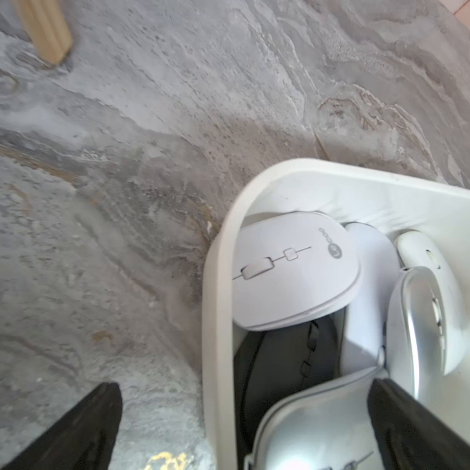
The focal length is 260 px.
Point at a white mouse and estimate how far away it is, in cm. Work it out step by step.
Position in the image: (297, 270)
Opposite edges: (278, 216), (304, 321)
Size in the image = √((304 − 278)² + (321 − 216)²) = 108 px
Actual size ≈ 5.2 cm
Depth = focal length × actual size ÷ size in the image = 260 × 5.2 ÷ 108 = 12.5 cm
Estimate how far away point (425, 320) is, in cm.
15.3
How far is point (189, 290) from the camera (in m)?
0.153
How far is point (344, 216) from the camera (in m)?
0.185
